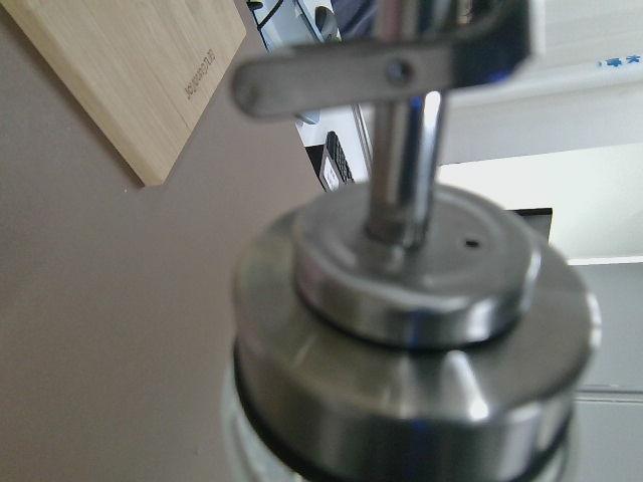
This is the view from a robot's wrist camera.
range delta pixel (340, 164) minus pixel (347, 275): 986 mm
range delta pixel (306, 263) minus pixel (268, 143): -460 mm
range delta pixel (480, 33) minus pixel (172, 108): -288 mm
